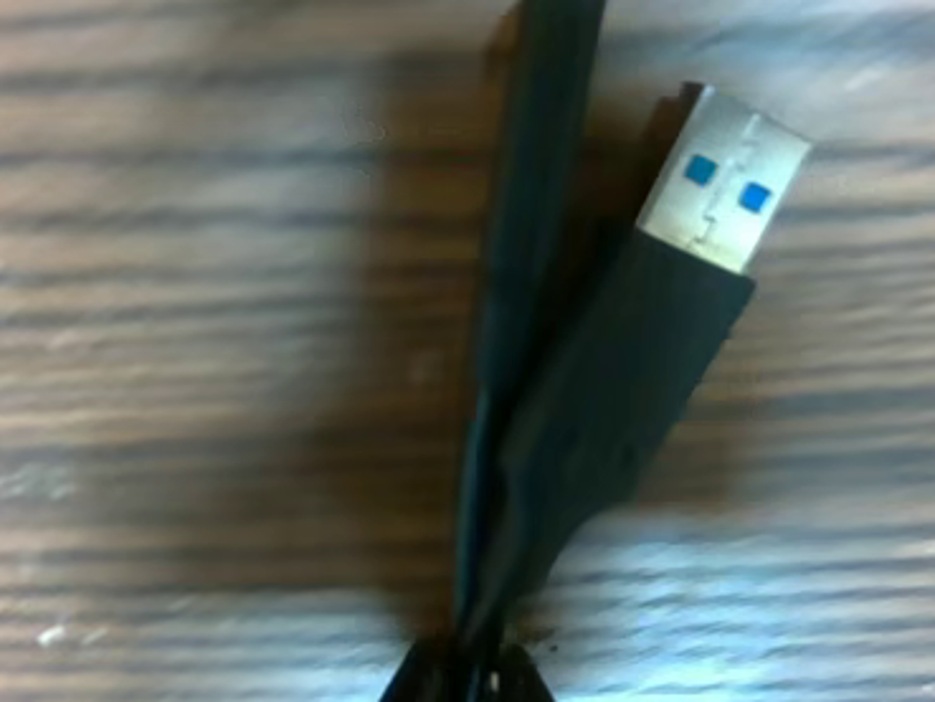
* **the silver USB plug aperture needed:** 11mm
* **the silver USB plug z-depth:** 74mm
